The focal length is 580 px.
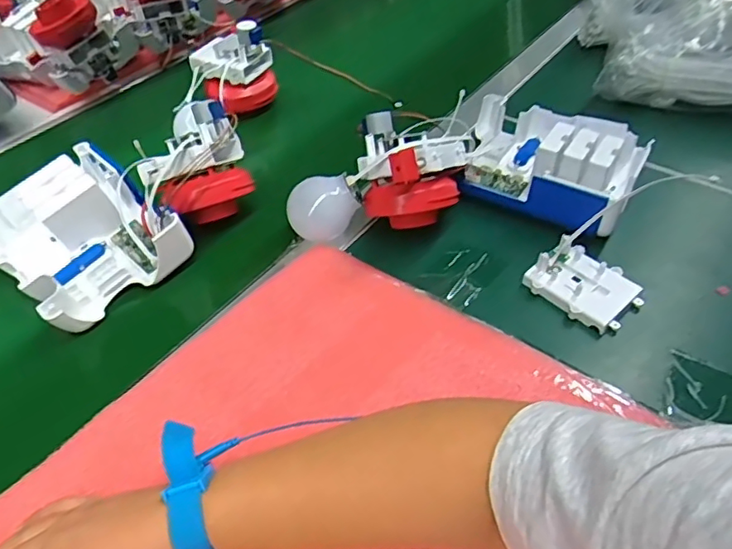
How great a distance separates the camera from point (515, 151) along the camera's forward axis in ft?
2.062

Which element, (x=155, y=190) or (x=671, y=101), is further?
(x=671, y=101)

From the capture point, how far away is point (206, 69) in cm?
70.4

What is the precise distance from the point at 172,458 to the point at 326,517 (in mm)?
97

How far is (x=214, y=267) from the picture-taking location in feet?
1.941

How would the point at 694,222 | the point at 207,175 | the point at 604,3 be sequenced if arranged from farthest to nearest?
1. the point at 604,3
2. the point at 694,222
3. the point at 207,175

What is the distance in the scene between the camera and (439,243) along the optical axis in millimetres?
558

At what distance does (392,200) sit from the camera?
20.81 inches

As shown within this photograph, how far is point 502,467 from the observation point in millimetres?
309

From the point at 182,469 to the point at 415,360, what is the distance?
194mm

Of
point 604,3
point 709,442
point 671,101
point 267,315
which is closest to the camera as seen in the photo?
point 709,442

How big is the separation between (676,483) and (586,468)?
4.2 centimetres

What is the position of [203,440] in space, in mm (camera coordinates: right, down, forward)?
(-114, 117, 405)

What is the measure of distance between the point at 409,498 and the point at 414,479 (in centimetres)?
1.1

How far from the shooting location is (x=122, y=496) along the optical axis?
13.27 inches

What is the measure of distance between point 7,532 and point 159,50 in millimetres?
681

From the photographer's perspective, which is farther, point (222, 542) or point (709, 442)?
point (222, 542)

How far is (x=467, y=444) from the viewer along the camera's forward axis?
1.059 ft

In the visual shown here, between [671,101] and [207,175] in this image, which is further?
[671,101]

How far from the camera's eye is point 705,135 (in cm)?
67.6

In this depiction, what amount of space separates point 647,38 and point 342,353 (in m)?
0.575

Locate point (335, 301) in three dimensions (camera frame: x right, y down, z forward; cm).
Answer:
(-2.6, 2.4, 49.7)

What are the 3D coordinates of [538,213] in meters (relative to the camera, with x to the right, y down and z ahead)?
(0.163, -0.058, 0.545)
